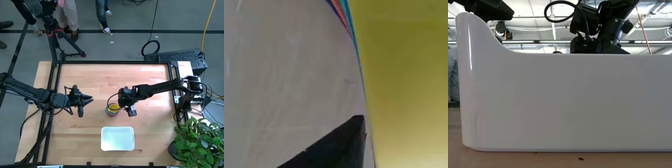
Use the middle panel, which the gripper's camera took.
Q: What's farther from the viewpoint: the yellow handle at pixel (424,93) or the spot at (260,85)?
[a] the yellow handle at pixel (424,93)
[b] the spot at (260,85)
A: b
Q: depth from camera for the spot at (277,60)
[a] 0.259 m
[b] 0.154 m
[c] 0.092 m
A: b
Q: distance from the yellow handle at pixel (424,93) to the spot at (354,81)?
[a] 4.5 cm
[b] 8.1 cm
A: b
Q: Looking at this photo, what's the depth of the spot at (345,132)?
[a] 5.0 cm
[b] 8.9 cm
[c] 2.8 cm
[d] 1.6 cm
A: b
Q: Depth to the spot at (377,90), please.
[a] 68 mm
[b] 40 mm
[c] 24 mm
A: a
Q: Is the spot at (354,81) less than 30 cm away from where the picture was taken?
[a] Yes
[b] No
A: a
